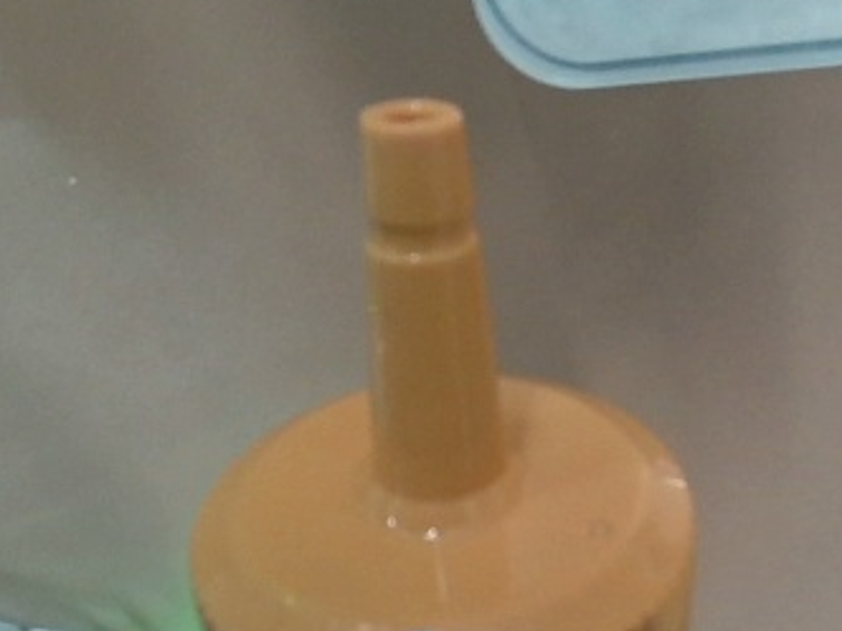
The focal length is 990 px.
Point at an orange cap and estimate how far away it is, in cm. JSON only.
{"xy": [440, 571], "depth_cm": 8.8}
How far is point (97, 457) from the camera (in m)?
0.43
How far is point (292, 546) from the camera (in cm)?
9.1
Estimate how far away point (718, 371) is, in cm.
30.3
